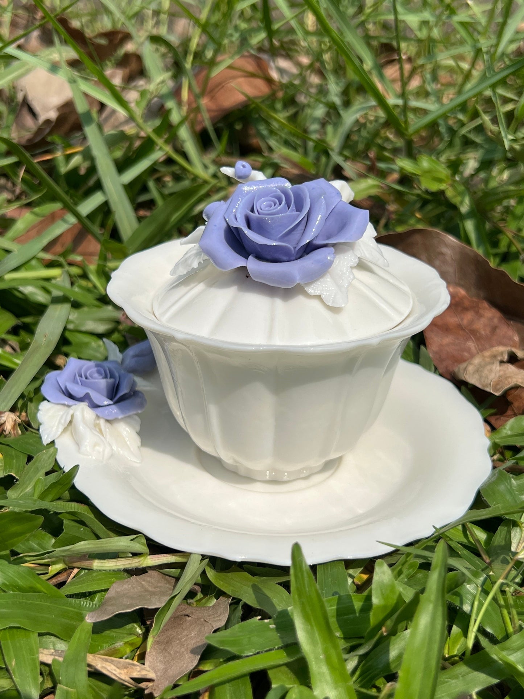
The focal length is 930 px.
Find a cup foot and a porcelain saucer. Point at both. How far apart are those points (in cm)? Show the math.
Cup foot: pixel (267, 484), depth ≈ 30.9 cm
Porcelain saucer: pixel (311, 508), depth ≈ 29.8 cm
Gap in the image plane ≈ 1.5 cm
Depth gap = 30.9 - 29.8 = 1.1 cm
Total distance = sqrt(gap in the image plane^2 + depth gap^2) = sqrt(1.5^2 + 1.1^2) = 1.9 cm
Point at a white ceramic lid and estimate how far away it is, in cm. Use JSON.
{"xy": [280, 307], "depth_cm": 26.6}
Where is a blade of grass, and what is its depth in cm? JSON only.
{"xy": [105, 166], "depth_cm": 39.4}
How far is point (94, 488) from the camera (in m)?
0.29
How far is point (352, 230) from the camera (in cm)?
26.9
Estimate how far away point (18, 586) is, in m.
0.27
